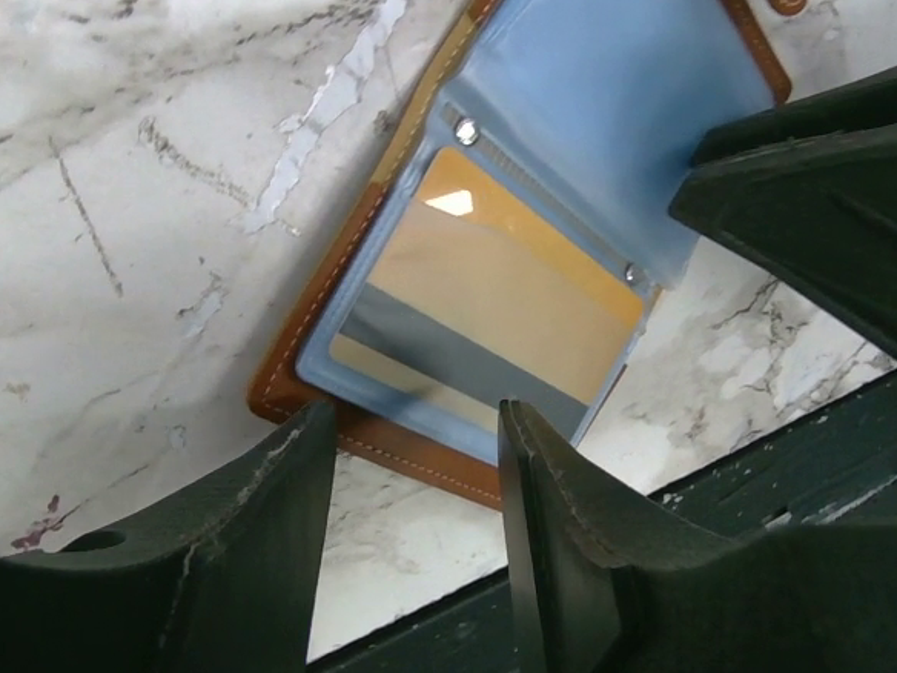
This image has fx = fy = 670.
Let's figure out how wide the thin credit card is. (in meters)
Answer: 0.054
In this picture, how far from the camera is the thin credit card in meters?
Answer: 0.167
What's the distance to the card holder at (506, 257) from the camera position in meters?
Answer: 0.164
